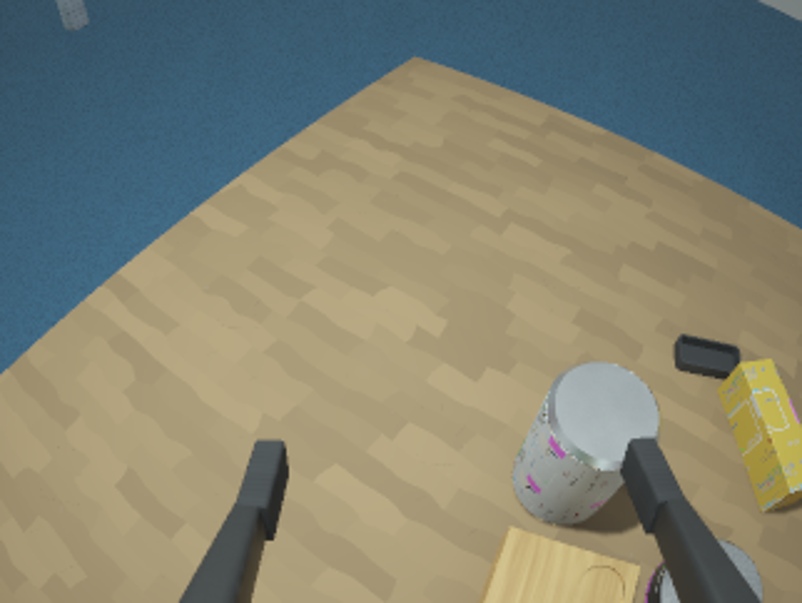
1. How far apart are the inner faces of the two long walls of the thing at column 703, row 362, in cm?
3cm
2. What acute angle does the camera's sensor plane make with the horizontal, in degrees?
39 deg
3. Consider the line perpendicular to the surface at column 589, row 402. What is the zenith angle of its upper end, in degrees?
0 deg
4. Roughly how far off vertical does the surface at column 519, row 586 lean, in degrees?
90 deg
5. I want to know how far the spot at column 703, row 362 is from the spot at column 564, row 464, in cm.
24cm
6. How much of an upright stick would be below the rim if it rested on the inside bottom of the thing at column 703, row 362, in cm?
1cm
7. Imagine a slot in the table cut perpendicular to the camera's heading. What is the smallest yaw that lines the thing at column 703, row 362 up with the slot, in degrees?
13 deg
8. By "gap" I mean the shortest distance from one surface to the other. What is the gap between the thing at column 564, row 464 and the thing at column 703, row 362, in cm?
12cm
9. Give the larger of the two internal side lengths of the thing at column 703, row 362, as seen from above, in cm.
6cm
